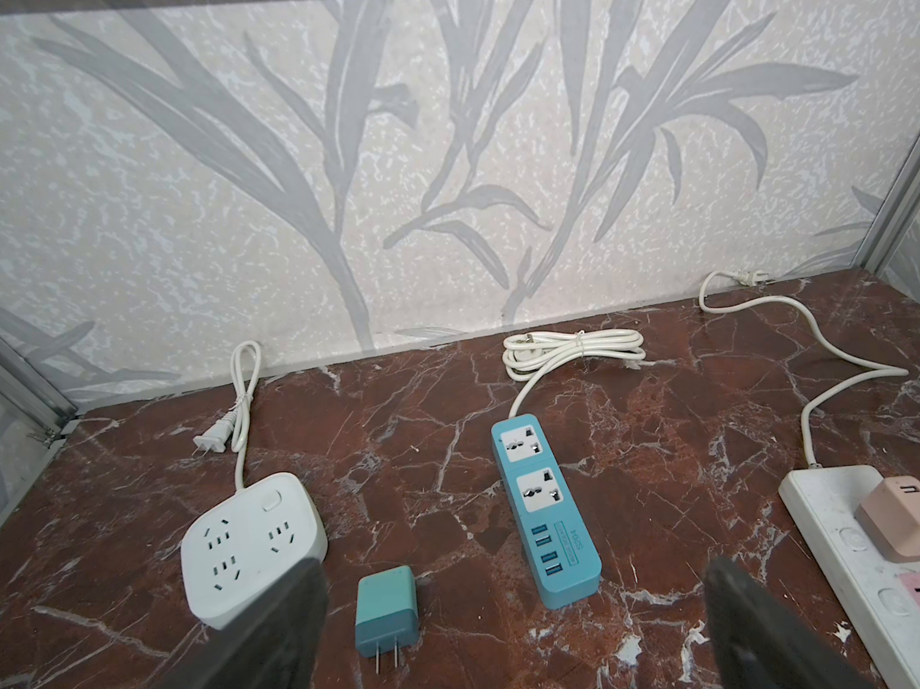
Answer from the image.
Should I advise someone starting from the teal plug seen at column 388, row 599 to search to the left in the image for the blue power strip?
No

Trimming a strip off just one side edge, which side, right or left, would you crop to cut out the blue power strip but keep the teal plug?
Right

